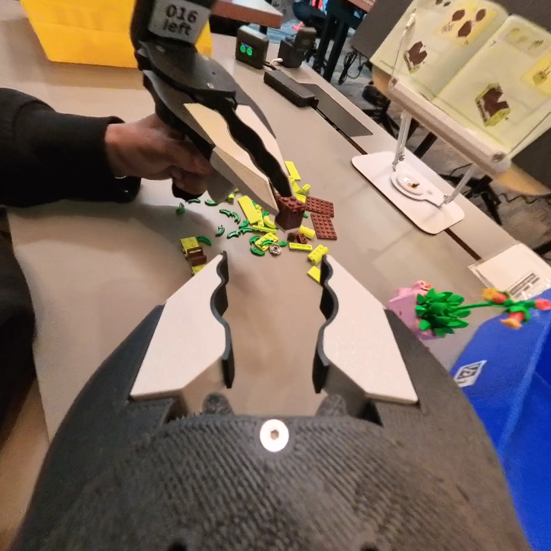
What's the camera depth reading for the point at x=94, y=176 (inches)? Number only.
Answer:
9.9
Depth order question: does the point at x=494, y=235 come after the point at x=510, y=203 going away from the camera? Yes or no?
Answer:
no
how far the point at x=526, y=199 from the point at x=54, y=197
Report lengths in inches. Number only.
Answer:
145.6
